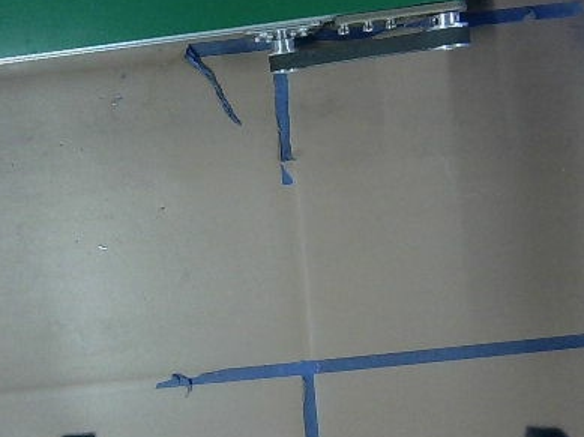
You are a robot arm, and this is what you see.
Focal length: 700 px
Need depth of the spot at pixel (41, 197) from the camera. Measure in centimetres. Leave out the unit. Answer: 50
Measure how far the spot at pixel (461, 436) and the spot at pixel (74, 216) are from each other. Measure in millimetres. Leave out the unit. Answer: 333
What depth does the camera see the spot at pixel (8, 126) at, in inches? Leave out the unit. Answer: 19
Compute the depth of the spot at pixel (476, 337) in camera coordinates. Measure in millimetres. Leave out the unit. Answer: 530
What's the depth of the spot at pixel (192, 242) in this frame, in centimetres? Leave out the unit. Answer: 51
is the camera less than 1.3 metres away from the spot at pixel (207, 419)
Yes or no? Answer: Yes.
